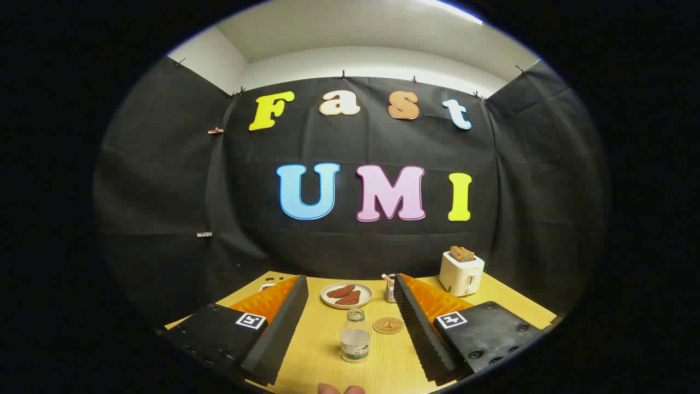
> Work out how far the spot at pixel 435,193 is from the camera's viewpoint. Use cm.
85.8
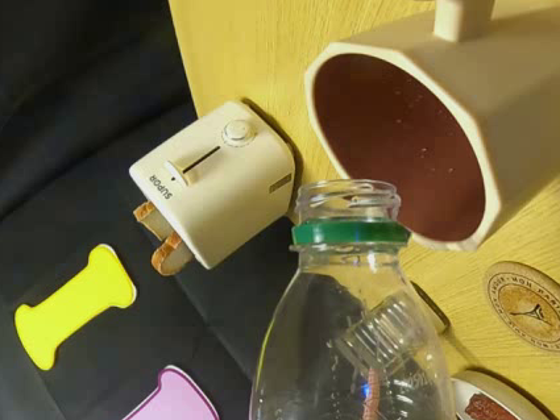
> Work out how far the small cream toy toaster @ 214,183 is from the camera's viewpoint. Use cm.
44.7
